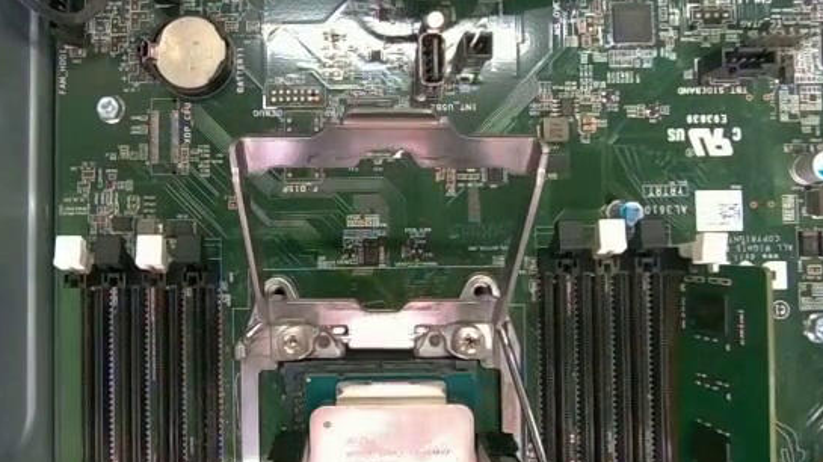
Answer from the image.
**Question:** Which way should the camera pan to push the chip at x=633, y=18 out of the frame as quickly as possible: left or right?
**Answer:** left

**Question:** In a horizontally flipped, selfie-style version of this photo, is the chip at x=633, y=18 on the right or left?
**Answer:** left

